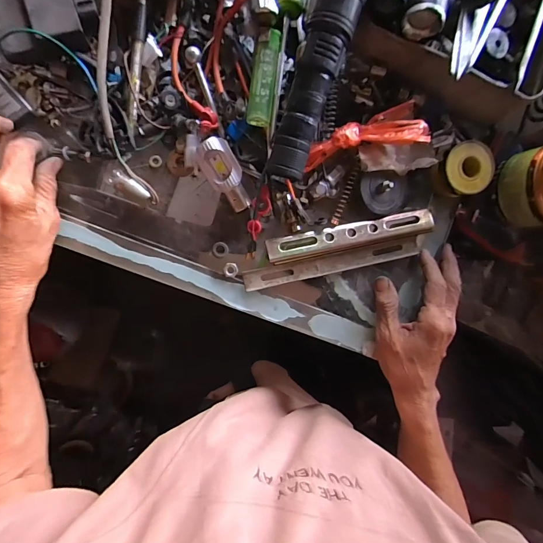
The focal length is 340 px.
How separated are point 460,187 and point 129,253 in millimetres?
340

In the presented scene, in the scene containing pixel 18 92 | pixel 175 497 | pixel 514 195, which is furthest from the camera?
pixel 514 195

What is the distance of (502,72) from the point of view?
35.4 centimetres

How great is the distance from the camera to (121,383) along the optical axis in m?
1.081

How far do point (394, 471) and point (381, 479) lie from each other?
0.016m

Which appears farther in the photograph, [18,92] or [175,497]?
[18,92]

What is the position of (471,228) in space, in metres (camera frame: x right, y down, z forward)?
(0.220, -0.047, 0.384)

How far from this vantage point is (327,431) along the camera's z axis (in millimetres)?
347

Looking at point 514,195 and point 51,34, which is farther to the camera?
point 514,195

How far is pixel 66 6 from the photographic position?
0.939 feet

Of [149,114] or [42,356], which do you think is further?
[42,356]

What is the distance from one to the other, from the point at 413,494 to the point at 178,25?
449 mm

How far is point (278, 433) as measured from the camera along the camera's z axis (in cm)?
33.2

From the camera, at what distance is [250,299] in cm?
35.5

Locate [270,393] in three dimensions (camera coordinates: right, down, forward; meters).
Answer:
(-0.002, 0.144, 0.406)

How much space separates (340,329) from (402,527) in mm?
172

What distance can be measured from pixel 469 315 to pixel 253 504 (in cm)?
41.8

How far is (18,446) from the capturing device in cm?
30.2

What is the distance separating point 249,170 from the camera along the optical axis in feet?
1.123

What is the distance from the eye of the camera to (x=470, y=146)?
1.157 ft

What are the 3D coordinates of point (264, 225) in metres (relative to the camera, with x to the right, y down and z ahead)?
(-0.008, -0.046, 0.342)

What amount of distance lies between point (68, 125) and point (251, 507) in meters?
0.357

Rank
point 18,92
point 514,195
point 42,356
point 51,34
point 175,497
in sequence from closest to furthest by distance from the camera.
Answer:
point 175,497, point 51,34, point 18,92, point 514,195, point 42,356
